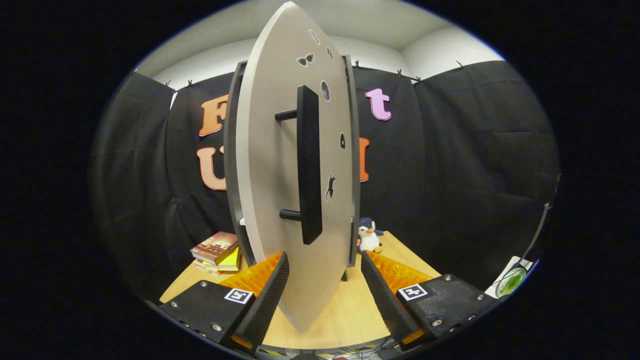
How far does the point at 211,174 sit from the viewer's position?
0.748 metres

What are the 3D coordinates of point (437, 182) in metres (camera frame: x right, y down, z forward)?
(0.760, -0.029, 0.919)

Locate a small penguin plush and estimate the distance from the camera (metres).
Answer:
(369, 236), 0.719 metres

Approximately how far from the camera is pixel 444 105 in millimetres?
744

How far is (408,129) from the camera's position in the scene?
93.6 cm

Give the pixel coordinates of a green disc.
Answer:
(511,281)

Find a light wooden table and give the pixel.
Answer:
[345,310]

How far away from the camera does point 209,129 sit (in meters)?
0.719

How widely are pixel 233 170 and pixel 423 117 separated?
121.3 cm

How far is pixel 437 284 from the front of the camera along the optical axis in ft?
0.215

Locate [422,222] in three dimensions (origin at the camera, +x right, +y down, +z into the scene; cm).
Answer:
(72.5, 30.6, 104.5)

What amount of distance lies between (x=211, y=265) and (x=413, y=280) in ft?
2.209

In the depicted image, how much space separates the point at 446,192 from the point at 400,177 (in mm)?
345

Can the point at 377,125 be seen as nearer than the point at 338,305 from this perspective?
No

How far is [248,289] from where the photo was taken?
0.080m

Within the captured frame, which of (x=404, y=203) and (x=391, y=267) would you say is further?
(x=404, y=203)

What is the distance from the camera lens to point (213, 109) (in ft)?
2.313

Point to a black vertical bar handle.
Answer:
[309,165]

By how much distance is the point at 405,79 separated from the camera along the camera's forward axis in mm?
878

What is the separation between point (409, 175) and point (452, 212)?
1.389 ft

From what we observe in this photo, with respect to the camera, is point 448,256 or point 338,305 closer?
point 338,305
